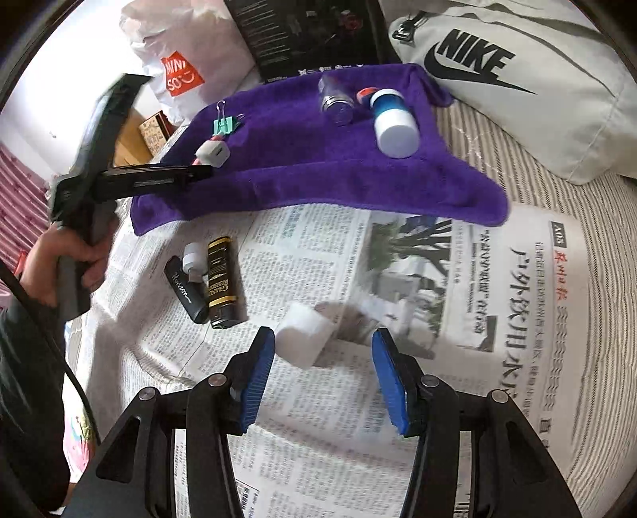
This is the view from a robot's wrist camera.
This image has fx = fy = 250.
**Question:** If the newspaper at (438,279) and the white cube at (304,339) exchange spots in this image, where does the white cube at (304,339) sit relative to the newspaper at (438,279), right or left?
A: right B: left
**Answer:** A

**Question:** If something is placed just right of the white cube at (304,339) in the picture, is it on the side of the white cube at (304,339) that faces the newspaper at (438,279)?
A: no B: yes
**Answer:** B

